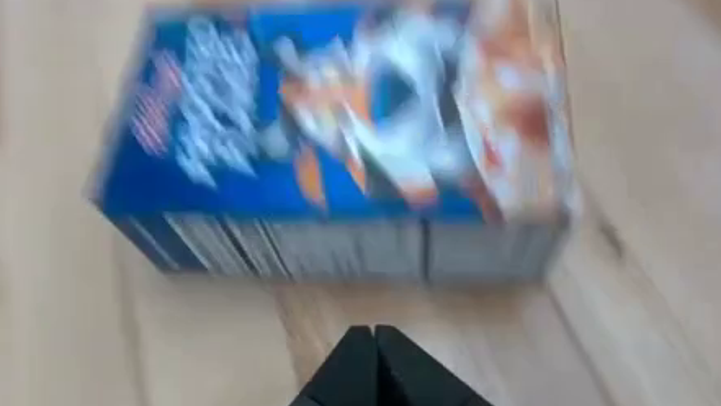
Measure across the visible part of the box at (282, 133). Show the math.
Real span ~ 11.8 cm
Opposite edges: (111, 133), (568, 133)
Span in the image = 568 - 111 = 457 px
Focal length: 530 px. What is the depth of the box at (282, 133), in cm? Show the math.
Distance = focal length * real span / span in the image = 530 * 11.8 / 457 = 13.7 cm
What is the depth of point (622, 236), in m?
0.162
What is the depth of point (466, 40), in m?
0.138
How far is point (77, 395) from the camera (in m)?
0.162
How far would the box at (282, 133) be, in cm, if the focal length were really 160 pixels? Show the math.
Distance = focal length * real span / span in the image = 160 * 11.8 / 457 = 4.1 cm
